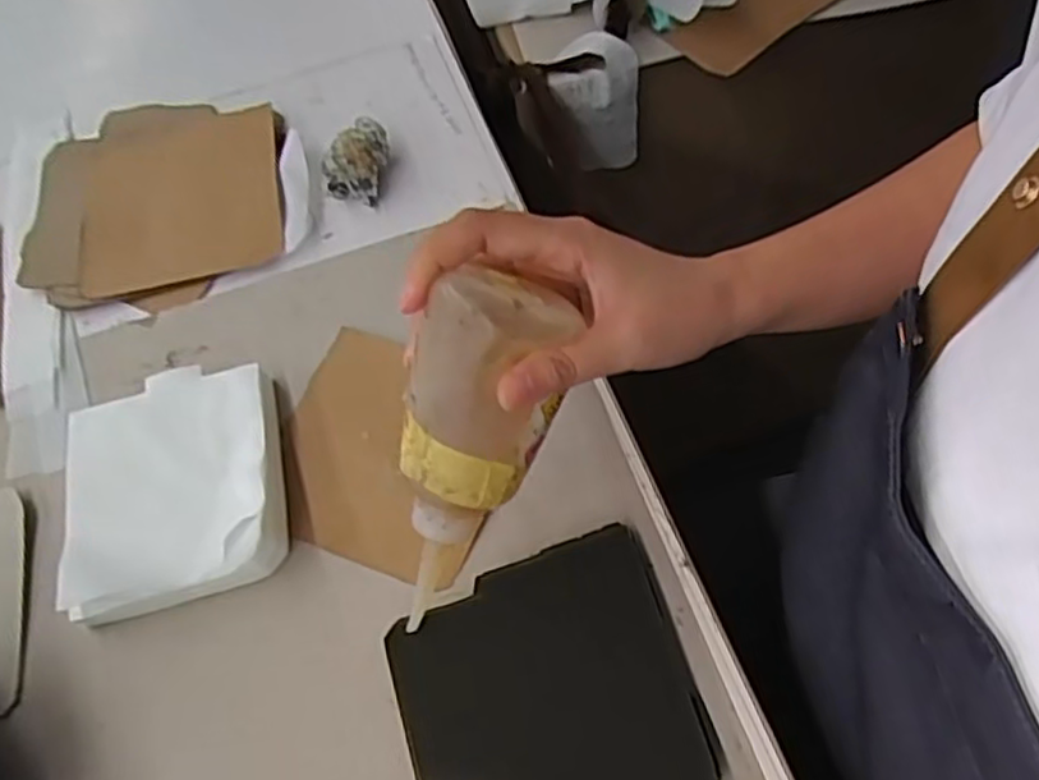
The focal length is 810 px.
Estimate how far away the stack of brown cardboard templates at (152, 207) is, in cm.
53.6
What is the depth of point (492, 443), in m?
0.33
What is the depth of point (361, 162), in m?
0.51
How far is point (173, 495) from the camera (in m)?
0.42
